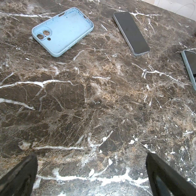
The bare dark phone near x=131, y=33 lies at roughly 33.9 cm from the camera.
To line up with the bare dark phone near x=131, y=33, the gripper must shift right.
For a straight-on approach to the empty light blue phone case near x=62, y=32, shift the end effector 6.6 cm left and 10.1 cm up.
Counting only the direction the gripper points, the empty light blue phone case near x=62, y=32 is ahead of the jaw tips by 24.1 cm.
